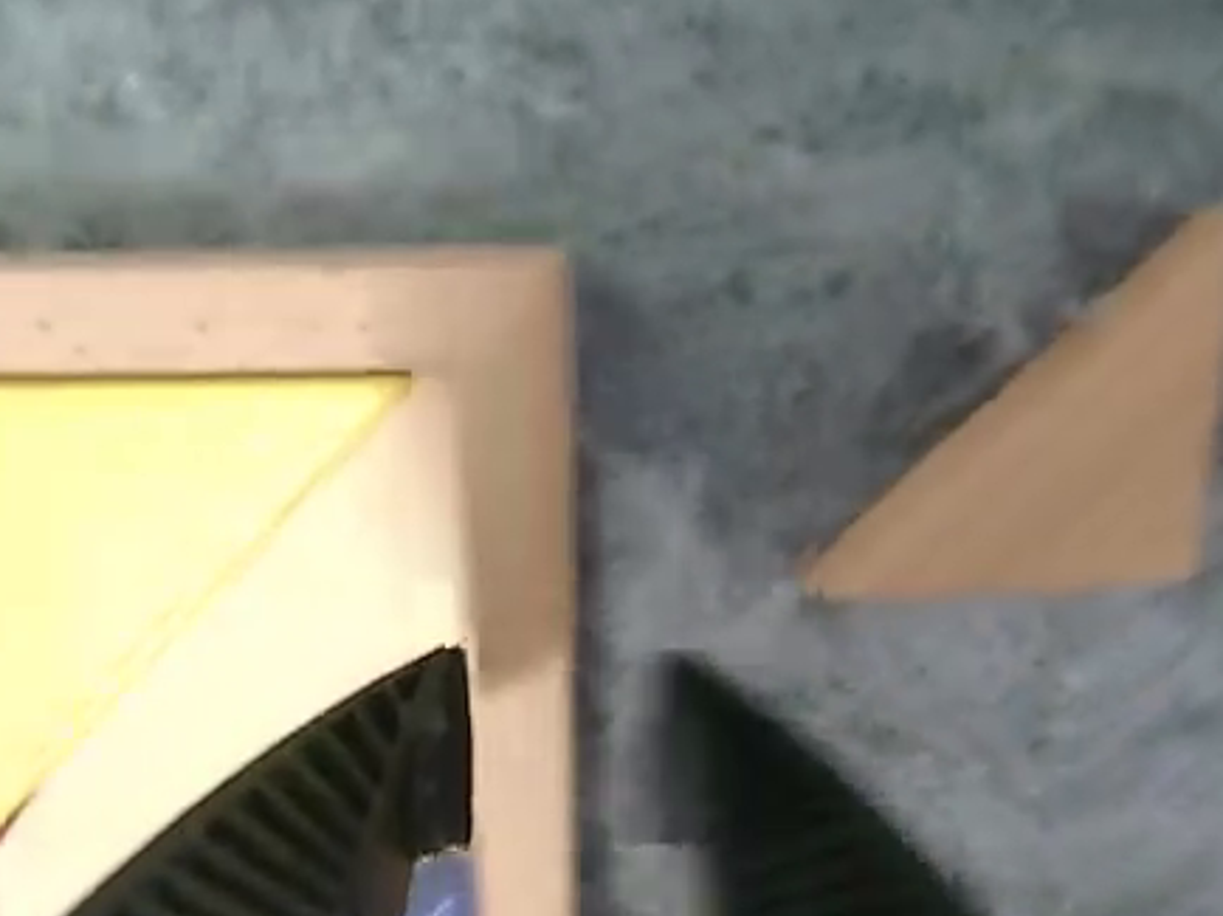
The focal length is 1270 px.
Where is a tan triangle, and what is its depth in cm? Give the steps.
Pixel: (1069, 477)
Edges: (1010, 380), (1188, 576)
Apparent size = √((1188 − 1010)² + (576 − 380)²) = 265 px
Real size ≈ 2.5 cm
Depth = focal length × real size ÷ apparent size = 1270 × 2.5 ÷ 265 = 12.0 cm
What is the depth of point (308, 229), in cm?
12.1
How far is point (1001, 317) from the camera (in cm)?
11.9
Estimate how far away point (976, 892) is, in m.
0.143
